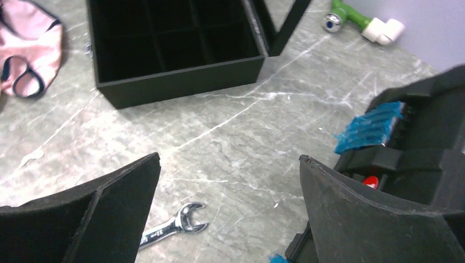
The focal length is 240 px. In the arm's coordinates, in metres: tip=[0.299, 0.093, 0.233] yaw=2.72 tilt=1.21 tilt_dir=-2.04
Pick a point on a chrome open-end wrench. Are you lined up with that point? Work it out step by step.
Chrome open-end wrench: at (178, 224)
Going straight down, the gripper lands at: (216, 191)
Error right in the picture ≈ -0.054 m
Error up in the picture ≈ -0.047 m
Picture right, in the arm's axes = (cos(yaw), sin(yaw)) = (cos(2.72), sin(2.72)) = (-0.912, 0.409)
Picture up, in the arm's axes = (-sin(yaw), cos(yaw)) = (-0.409, -0.912)
Move = error right × picture right + error up × picture up = -0.054 × (-0.912, 0.409) + (-0.047) × (-0.409, -0.912) = (0.068, 0.021) m
Target = tip + move = (0.299, 0.093) + (0.068, 0.021) = (0.367, 0.114) m
Distance to move = √(0.068² + 0.021²) = 0.071 m
Lined up (within 0.02 m)? 0.071 ≥ 0.02, so no
